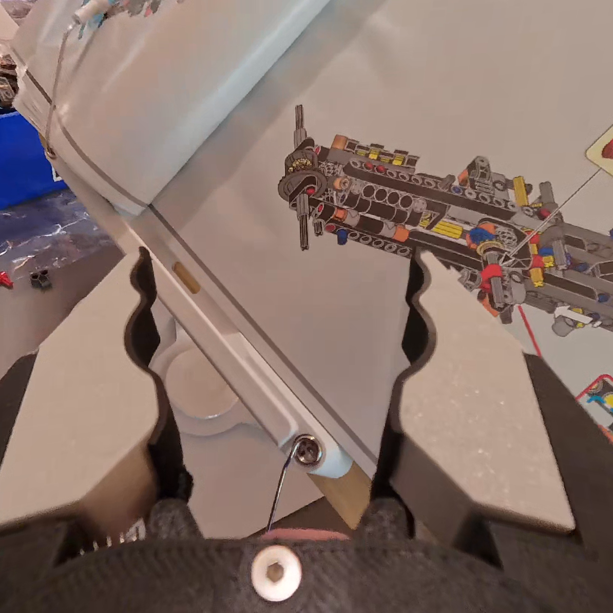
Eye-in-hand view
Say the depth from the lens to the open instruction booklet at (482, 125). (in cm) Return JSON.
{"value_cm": 15.8}
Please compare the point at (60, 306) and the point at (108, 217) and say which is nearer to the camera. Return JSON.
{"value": "point at (108, 217)"}
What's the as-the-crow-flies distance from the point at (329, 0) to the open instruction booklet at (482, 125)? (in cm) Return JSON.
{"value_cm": 8.9}
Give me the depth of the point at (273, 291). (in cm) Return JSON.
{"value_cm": 17.2}
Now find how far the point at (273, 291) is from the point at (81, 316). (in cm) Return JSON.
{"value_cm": 8.8}
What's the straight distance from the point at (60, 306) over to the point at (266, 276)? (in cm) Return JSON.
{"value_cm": 25.6}
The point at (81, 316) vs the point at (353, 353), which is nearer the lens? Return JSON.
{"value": "point at (81, 316)"}
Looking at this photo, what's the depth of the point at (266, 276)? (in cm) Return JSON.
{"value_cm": 17.4}
